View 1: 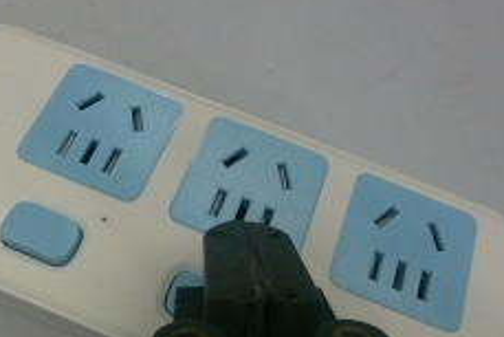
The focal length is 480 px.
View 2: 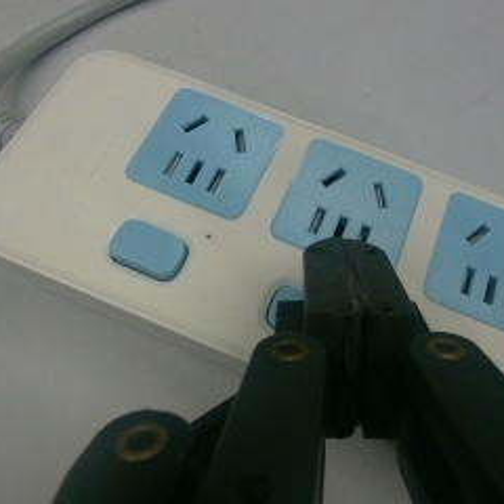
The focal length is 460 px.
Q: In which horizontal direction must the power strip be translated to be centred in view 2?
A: right
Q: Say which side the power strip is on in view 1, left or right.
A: left
